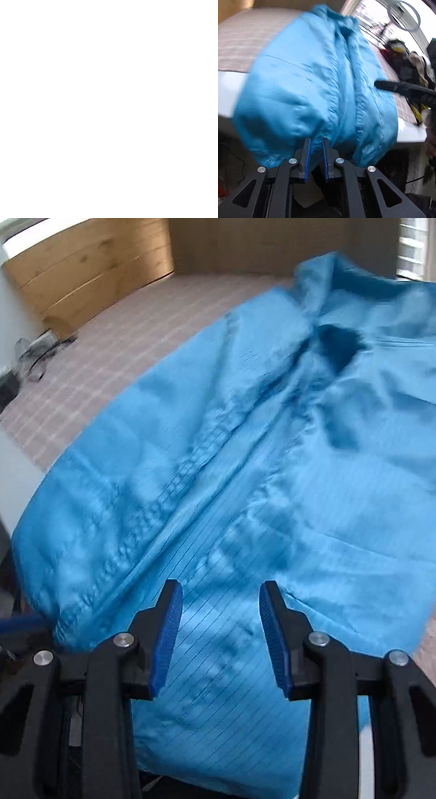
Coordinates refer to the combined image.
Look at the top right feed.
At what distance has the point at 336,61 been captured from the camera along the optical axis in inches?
7.66

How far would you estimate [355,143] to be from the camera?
15.4 cm

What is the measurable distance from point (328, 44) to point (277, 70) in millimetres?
141

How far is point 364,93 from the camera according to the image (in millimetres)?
178

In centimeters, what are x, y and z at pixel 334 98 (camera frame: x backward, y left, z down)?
(-15.3, -1.0, -1.6)

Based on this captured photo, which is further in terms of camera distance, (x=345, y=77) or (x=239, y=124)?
(x=345, y=77)

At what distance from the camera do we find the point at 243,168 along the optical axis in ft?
1.783

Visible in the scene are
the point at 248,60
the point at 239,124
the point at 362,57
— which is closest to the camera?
the point at 239,124

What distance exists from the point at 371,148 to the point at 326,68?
0.156 metres

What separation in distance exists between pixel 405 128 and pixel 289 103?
1.159 feet

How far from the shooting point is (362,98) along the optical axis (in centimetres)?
17.4

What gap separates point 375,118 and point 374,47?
0.507m

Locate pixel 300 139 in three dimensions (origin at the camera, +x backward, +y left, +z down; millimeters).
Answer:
(-114, 30, 35)

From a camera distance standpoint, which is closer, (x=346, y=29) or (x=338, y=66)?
(x=338, y=66)

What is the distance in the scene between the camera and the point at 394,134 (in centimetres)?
18.2

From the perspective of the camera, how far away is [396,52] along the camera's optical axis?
0.402 metres

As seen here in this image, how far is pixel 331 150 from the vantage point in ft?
0.298
